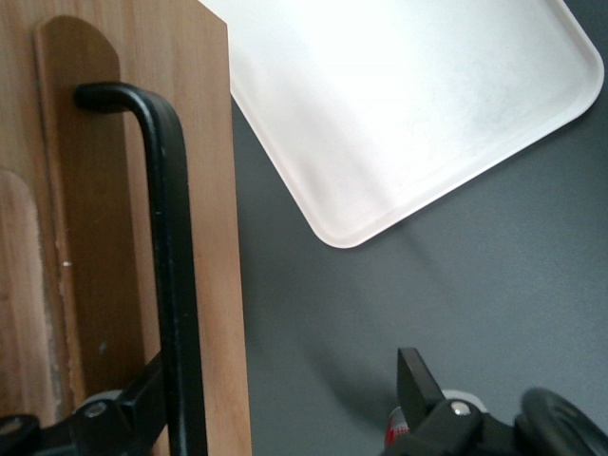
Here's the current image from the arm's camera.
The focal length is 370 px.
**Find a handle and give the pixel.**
(172, 238)

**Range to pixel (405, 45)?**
About 31.9 cm from the camera.

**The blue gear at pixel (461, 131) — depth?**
I'd need a view that shows the blue gear, and this one doesn't.

